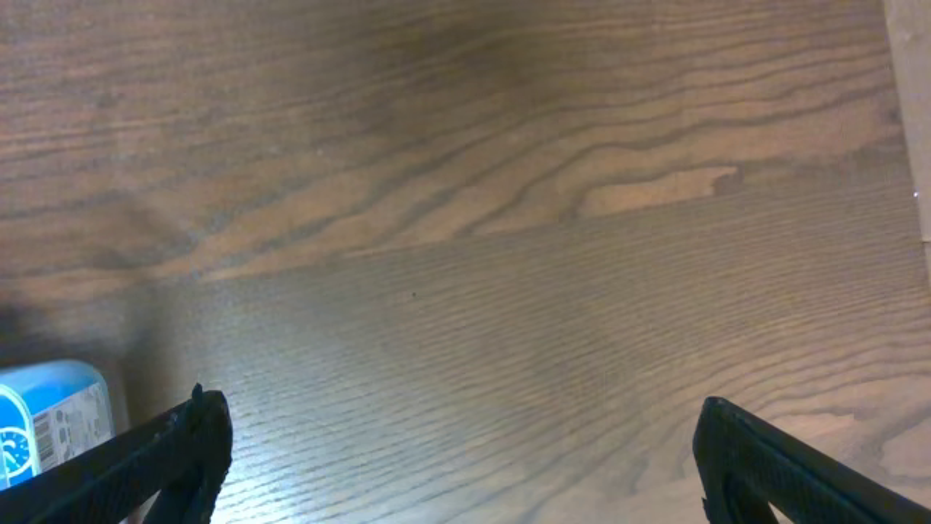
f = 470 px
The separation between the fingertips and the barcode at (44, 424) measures 8.0 in.
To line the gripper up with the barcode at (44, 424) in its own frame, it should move 6.9 in left and 2.8 in down.
